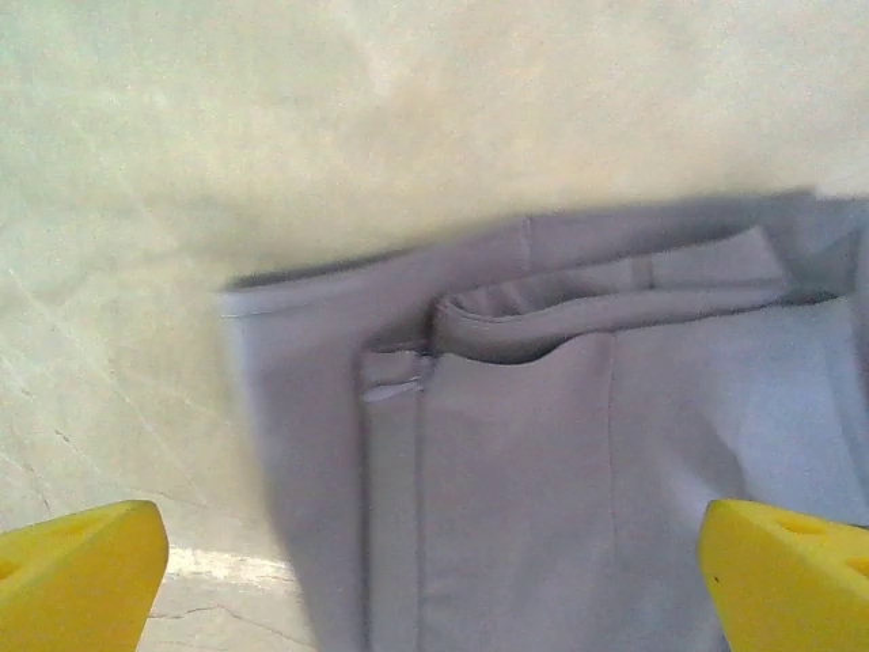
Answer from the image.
Question: Lateral shift needed to align the end effector with the cloth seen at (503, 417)?
Answer: Maybe 0.027 m to the right.

Question: How far ahead, along the approach direction, is the cloth from the gripper fingers?
Answer: Approx. 0.092 m.

